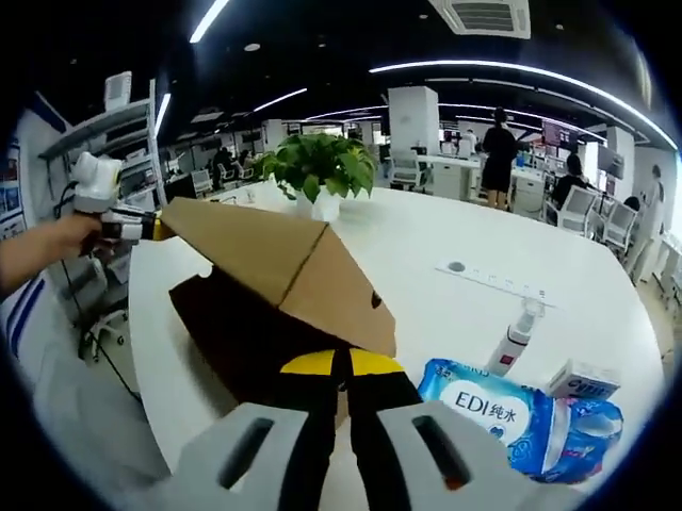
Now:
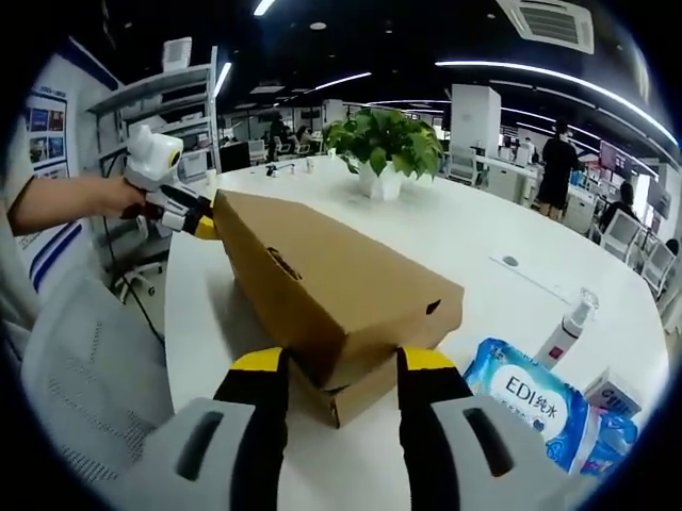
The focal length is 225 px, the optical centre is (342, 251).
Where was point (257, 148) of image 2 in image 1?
[201, 179]
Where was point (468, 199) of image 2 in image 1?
[409, 206]
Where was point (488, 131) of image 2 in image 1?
[428, 129]
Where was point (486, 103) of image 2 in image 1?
[423, 103]
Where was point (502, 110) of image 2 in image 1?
[440, 106]
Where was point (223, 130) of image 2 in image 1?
[168, 162]
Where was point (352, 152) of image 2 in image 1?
[286, 181]
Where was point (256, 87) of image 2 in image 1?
[196, 116]
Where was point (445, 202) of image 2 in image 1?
[386, 215]
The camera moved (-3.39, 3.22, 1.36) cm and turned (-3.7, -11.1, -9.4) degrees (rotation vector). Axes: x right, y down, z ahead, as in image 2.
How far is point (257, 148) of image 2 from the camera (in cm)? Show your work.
Same point in image 1: (201, 179)
Lens distortion: too large to triangulate
Depth by eye ≈ 471.2 cm
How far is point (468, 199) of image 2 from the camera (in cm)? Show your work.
Same point in image 1: (409, 206)
Lens distortion: too large to triangulate
Depth by eye ≈ 73.7 cm
